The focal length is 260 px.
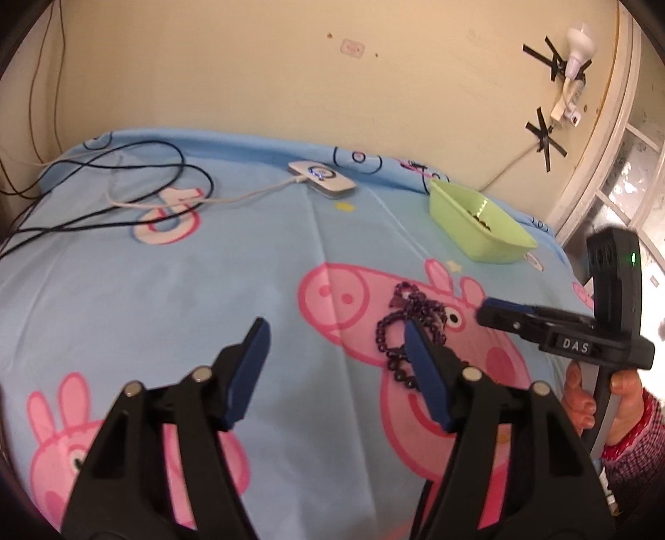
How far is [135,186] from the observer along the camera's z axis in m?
0.23

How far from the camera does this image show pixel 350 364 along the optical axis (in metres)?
0.16

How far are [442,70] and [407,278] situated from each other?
0.36 metres

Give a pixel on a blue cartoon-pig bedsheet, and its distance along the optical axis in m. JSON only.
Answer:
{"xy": [166, 283], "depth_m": 0.163}

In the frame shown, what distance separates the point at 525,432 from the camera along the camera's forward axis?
1.99 inches

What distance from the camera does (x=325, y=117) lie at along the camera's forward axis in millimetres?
357

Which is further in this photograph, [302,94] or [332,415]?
[302,94]

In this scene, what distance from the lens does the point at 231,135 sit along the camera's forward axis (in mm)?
327

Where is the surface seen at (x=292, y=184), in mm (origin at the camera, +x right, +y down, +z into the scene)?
(-57, -106, 325)

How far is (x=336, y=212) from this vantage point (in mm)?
305

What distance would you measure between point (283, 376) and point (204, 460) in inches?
4.12

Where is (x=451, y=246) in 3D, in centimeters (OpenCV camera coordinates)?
(16.2, -2.5, 33.2)

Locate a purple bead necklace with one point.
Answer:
(419, 305)

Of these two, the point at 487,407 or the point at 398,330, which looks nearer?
the point at 487,407

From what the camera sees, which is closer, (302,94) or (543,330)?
(543,330)

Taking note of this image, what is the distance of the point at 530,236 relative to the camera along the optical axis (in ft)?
1.14

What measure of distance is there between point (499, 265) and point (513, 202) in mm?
338

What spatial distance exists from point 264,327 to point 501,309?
7.05 inches

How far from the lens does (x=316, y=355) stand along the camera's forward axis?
161 mm
